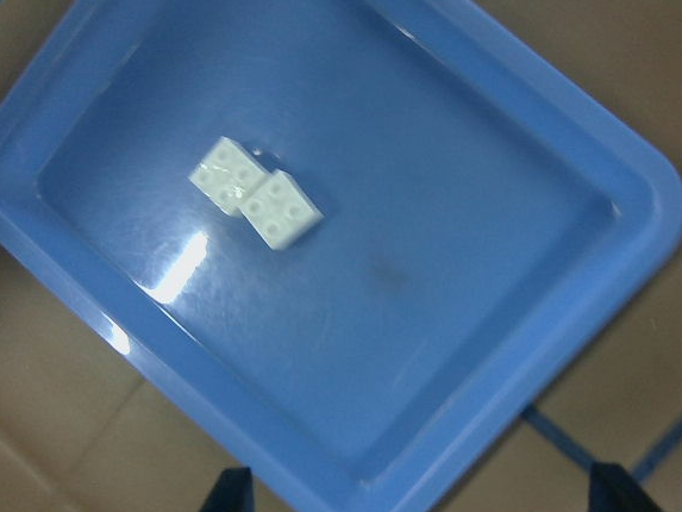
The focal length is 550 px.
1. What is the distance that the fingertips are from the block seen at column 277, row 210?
Distance is 19 centimetres.
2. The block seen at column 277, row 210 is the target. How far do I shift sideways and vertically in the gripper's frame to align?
Shift 7 centimetres left and 8 centimetres up.
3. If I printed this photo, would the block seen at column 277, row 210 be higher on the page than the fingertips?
Yes.
